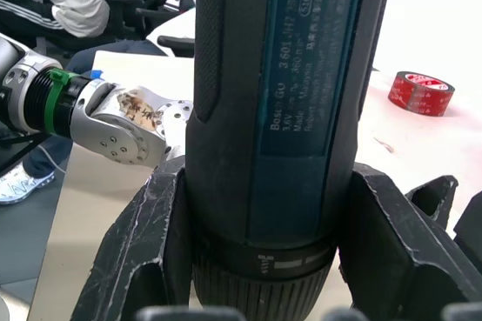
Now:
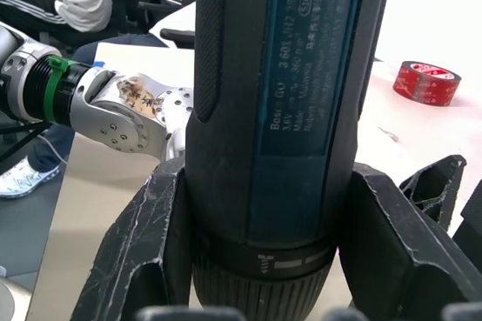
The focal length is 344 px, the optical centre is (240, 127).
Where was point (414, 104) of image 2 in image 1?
[409, 114]
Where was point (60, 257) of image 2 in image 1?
[59, 269]
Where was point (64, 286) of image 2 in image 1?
[63, 299]
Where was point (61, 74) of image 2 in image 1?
[62, 87]
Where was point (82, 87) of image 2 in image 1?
[82, 100]
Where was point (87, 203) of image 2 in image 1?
[85, 214]
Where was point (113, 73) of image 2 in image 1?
[113, 86]
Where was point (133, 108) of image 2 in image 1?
[133, 121]
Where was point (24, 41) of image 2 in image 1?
[26, 53]
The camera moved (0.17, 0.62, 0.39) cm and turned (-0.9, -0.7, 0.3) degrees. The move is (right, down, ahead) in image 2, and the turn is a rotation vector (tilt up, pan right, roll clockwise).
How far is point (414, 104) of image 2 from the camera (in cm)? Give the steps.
In image 1: (409, 114)
Lens distortion: small
Without the rotation = (409, 114) rotated by (0.9, 0.7, -0.3) degrees = (414, 108)
Parallax in y = 108 - 104 = 4 px, too small to triangulate
Depth ≈ 59.7 cm
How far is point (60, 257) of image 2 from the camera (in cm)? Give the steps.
In image 1: (59, 269)
Lens distortion: small
Without the rotation = (59, 269) rotated by (0.9, 0.7, -0.3) degrees = (66, 263)
Parallax in x = 66 - 60 = 6 px, too small to triangulate
Depth ≈ 23.0 cm
